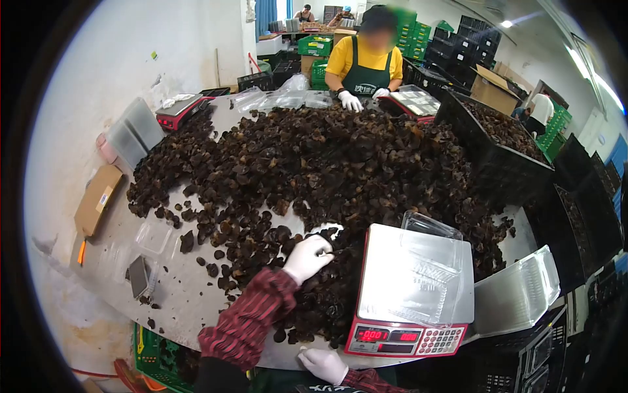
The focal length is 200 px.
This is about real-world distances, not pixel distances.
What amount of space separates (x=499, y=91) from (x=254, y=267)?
106.78 inches

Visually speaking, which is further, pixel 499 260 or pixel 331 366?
pixel 499 260

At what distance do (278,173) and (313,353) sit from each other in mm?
500

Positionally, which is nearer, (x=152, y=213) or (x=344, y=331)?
(x=344, y=331)

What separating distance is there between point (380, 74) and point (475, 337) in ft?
4.270

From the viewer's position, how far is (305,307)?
41.4 cm

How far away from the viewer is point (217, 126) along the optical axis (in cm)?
84.2

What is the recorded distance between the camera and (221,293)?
0.433 m

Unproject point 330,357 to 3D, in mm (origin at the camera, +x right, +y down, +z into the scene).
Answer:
(-2, 317, 335)

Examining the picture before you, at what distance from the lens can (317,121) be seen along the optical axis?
624 millimetres

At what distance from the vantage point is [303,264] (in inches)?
15.12

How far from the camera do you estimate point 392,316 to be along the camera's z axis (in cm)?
35.0

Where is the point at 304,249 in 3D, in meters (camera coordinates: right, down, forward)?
(-0.057, 0.087, 0.408)

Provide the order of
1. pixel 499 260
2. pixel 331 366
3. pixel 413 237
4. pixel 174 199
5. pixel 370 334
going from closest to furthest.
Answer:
pixel 331 366, pixel 370 334, pixel 413 237, pixel 499 260, pixel 174 199

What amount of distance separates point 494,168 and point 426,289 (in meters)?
0.512

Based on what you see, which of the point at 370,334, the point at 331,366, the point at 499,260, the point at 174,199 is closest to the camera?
the point at 331,366

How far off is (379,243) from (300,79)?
2536 mm

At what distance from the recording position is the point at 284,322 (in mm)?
404

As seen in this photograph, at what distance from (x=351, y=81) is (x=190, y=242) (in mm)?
1115

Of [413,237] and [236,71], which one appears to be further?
[236,71]

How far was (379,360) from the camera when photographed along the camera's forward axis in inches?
14.71

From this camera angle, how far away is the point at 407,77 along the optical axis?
122.3 centimetres

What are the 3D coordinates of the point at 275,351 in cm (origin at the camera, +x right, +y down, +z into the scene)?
(-13.6, 34.8, 37.7)
